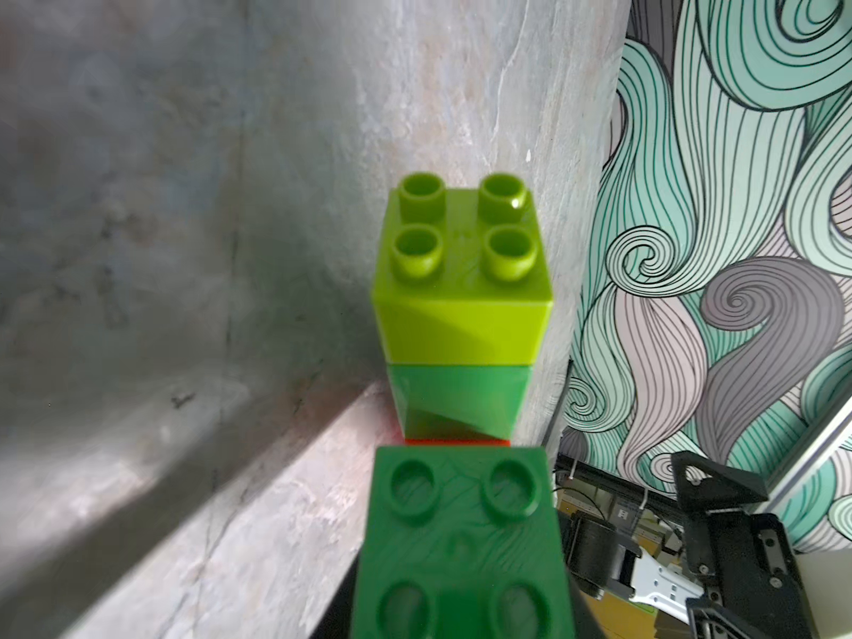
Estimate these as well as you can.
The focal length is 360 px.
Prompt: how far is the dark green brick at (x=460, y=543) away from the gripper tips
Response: 4.2 cm

